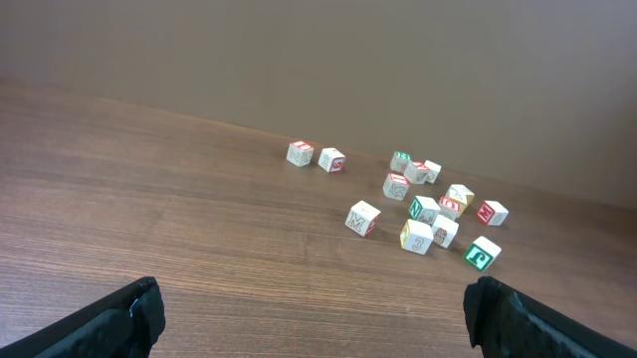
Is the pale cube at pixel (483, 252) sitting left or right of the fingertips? Pretty sure it's right.
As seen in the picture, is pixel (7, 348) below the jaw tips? Yes.
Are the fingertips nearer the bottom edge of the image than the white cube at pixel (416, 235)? Yes.
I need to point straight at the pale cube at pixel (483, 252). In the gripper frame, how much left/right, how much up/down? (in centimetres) You'd move 20.7cm right and 18.9cm down.
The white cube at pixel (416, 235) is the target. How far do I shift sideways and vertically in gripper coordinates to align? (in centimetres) You'd move 11.8cm right and 16.2cm down.
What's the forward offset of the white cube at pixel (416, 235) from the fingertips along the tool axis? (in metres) That'd be 0.254m.
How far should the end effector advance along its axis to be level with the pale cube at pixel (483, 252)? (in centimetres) Estimated 25.5cm.
